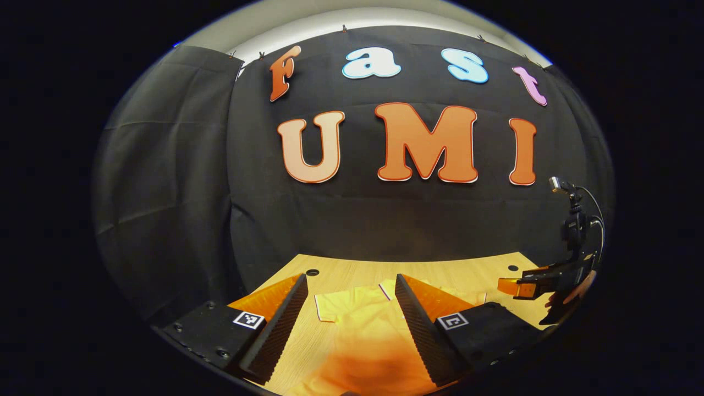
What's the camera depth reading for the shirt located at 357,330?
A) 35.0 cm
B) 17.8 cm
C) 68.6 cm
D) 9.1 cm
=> A
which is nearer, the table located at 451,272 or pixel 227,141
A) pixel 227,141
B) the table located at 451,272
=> B
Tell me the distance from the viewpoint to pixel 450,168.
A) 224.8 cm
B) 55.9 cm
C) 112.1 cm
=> B
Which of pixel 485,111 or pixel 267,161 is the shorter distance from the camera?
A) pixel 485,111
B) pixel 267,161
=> A
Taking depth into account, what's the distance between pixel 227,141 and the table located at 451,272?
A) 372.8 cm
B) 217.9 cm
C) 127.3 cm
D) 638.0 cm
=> C
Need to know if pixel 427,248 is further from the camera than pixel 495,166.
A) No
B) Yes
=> B
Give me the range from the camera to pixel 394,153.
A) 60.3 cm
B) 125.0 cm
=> A
